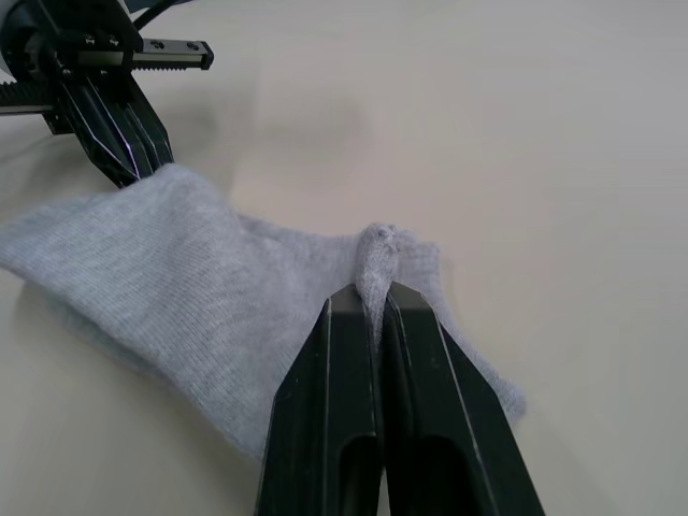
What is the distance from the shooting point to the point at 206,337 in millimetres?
109

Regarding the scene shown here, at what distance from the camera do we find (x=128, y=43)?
186mm

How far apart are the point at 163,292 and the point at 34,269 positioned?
0.139ft

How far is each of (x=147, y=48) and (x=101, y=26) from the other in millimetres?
22

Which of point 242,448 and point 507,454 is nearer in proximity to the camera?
point 507,454

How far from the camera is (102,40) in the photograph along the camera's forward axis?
0.180 metres

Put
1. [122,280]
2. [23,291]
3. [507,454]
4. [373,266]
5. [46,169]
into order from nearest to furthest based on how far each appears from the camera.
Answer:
[507,454]
[373,266]
[122,280]
[23,291]
[46,169]

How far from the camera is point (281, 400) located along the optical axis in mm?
63

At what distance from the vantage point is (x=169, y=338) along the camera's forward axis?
0.113m

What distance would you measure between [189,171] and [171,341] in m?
0.082

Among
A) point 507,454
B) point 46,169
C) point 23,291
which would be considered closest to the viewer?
point 507,454

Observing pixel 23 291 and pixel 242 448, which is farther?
pixel 23 291

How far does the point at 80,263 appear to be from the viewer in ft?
0.431

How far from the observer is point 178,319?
11.5 centimetres

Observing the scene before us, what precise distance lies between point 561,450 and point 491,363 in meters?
0.025

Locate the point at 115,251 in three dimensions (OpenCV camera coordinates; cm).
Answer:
(-7.5, -0.1, 13.7)

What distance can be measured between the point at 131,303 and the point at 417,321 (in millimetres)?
90

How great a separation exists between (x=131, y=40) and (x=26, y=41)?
0.142 feet

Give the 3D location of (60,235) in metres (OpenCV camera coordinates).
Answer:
(-0.093, -0.006, 0.137)

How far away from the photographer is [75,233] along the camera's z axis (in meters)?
0.139

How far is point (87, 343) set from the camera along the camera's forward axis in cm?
13.8

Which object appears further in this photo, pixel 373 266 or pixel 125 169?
pixel 125 169

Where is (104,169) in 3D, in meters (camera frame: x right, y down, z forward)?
(-0.105, -0.036, 0.183)
